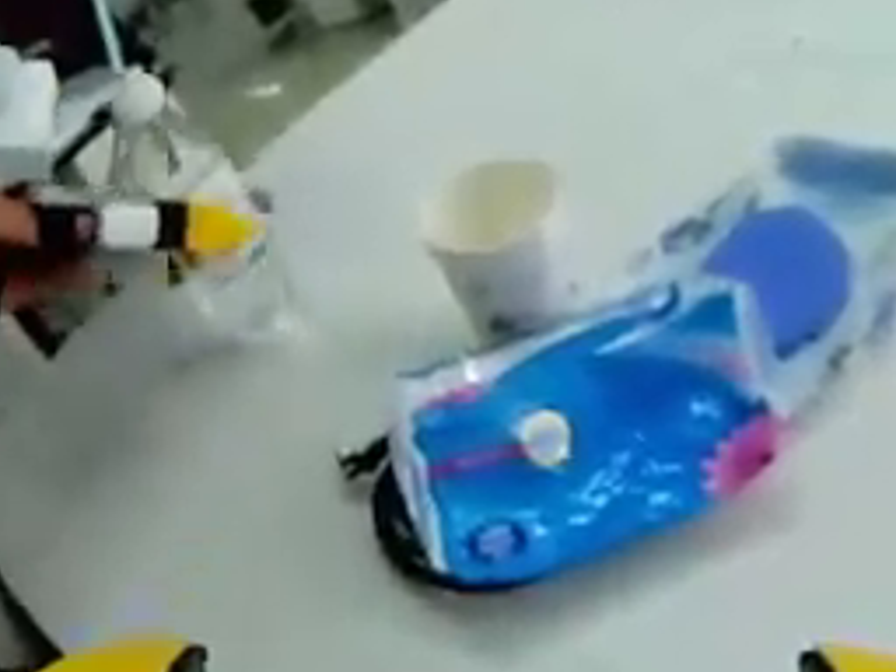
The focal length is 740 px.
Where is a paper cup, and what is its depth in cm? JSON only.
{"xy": [523, 271], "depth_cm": 29.8}
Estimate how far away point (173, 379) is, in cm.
46.1
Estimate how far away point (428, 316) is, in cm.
41.0
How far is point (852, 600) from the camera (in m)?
0.208
